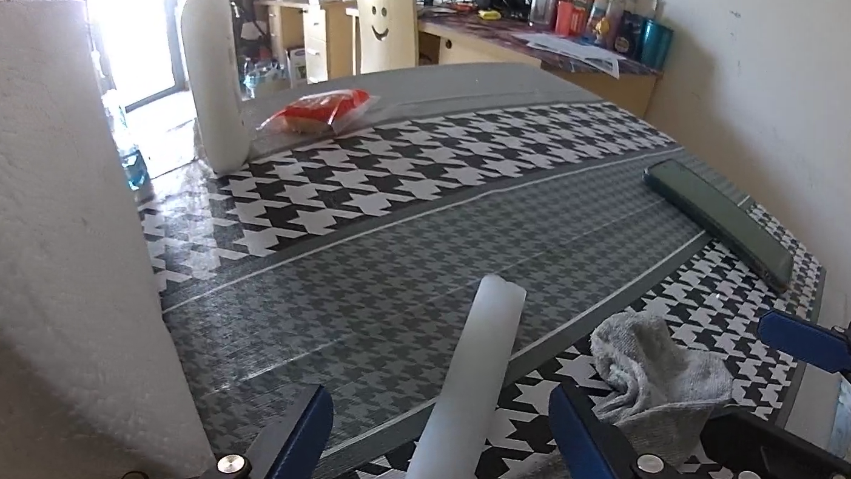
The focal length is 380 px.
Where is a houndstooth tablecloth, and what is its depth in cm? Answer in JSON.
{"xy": [437, 183], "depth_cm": 24.2}
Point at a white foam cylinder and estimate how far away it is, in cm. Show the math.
Pixel: (467, 396)
Edges: (442, 386), (496, 407)
Size in pixels = √((496 − 442)² + (407 − 386)²) = 58 px
True size ≈ 2.2 cm
Depth = focal length × true size ÷ size in pixels = 380 × 2.2 ÷ 58 = 14.4 cm
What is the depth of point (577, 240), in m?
0.214
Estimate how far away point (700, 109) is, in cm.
77.7
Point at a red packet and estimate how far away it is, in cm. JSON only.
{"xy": [322, 107], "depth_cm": 27.1}
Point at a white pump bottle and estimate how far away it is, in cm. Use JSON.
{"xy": [213, 67], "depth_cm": 18.0}
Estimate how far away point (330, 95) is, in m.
0.281
